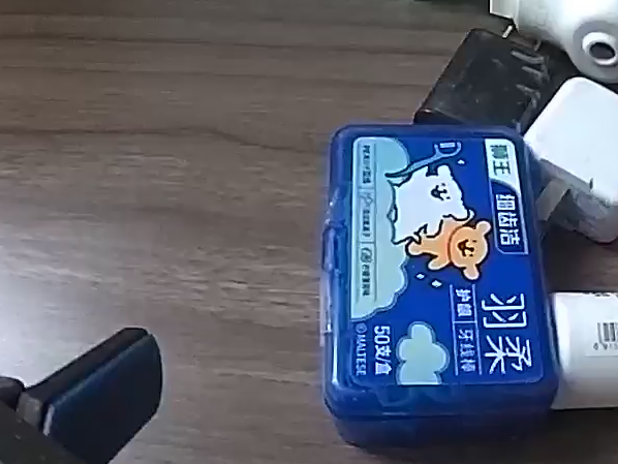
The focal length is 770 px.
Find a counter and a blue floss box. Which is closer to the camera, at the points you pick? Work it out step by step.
Counter: at (3, 124), depth ~ 26.1 cm
Blue floss box: at (435, 280), depth ~ 19.9 cm
Compare the depths: 19.9 < 26.1
Answer: blue floss box
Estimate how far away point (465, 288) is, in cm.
19.8
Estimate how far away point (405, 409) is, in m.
0.18
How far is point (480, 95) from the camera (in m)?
0.25
